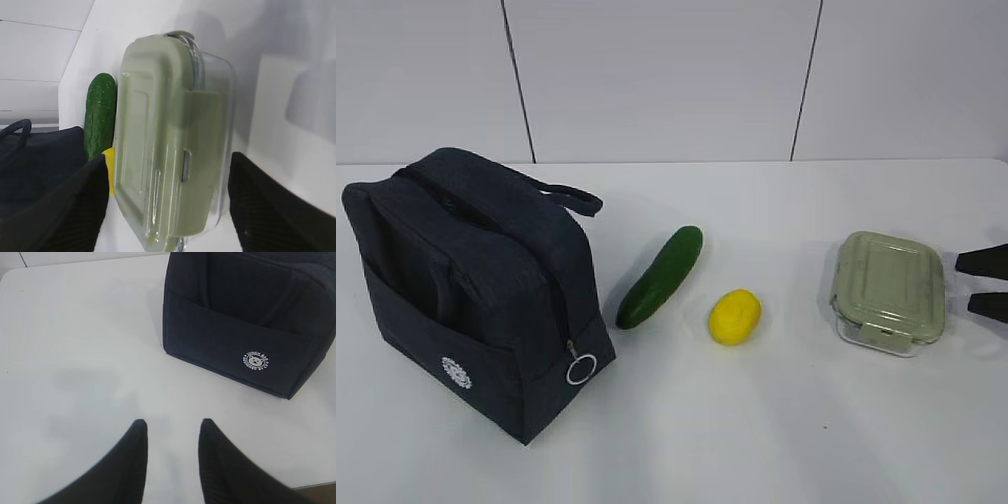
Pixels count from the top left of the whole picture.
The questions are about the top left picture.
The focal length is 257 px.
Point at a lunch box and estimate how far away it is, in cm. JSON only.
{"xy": [168, 131], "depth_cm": 14.6}
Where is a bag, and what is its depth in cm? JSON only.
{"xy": [37, 168], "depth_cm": 44.1}
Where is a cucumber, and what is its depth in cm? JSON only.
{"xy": [100, 118], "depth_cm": 38.6}
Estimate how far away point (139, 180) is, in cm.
17.7
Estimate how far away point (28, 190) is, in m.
0.412
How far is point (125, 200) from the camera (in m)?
0.198
